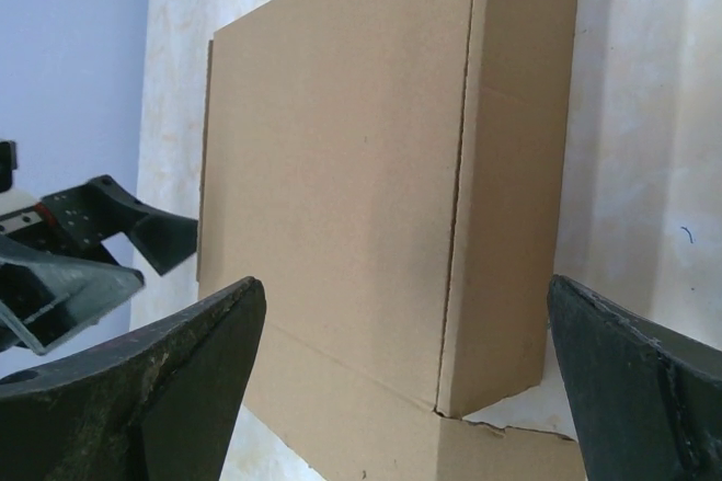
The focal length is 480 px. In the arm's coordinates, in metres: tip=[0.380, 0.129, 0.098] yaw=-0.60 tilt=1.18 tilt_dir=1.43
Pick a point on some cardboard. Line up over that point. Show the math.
Cardboard: pixel (390, 76)
Spot straight below the gripper: (453, 285)
Offset right in the image ≈ -0.027 m
Offset up in the image ≈ 0.082 m
Image right, in the arm's axes = (cos(yaw), sin(yaw)) = (cos(-0.60), sin(-0.60)) = (0.825, -0.565)
Image up, in the arm's axes = (-sin(yaw), cos(yaw)) = (0.565, 0.825)
Move = offset right × image right + offset up × image up = -0.027 × (0.825, -0.565) + 0.082 × (0.565, 0.825) = (0.024, 0.083) m
New position = tip + move = (0.380, 0.129) + (0.024, 0.083) = (0.404, 0.212) m
Length of the move = √(0.024² + 0.083²) = 0.086 m
Lined up already (within 0.02 m)? 0.086 ≥ 0.02, so no
